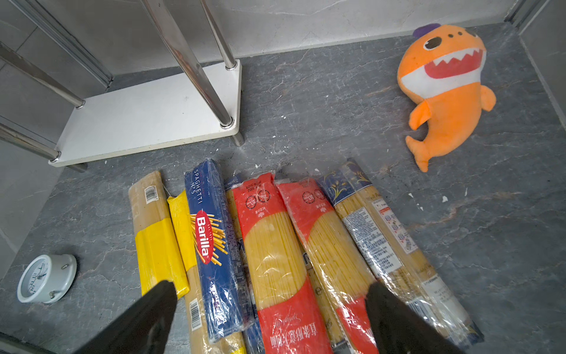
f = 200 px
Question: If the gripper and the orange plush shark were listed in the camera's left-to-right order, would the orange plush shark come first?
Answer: No

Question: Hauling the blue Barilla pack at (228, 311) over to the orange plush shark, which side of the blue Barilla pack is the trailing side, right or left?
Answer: Left

